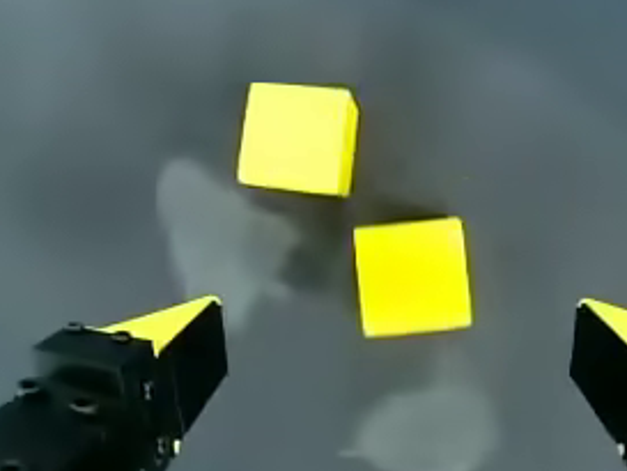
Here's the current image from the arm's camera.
- Checking: how far is point [364, 348] from point [531, 182] (inches)?
- ~3.2 inches
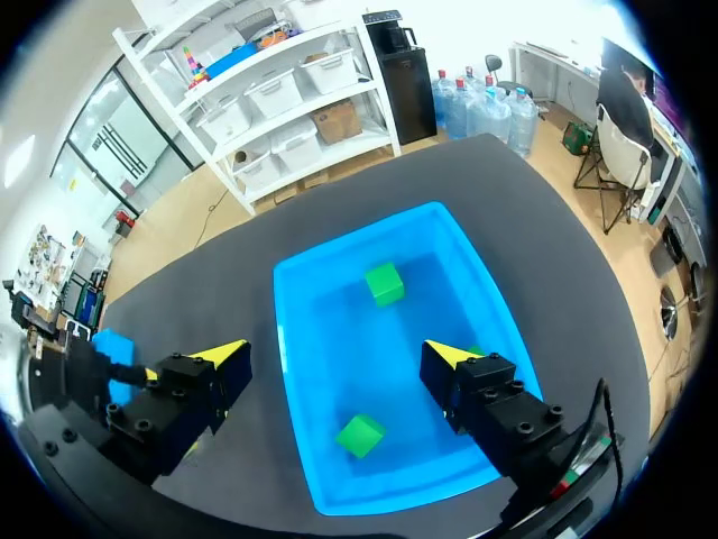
- Checking: how far is point [512, 421] from point [536, 229] (inches)?
- ~10.7 inches
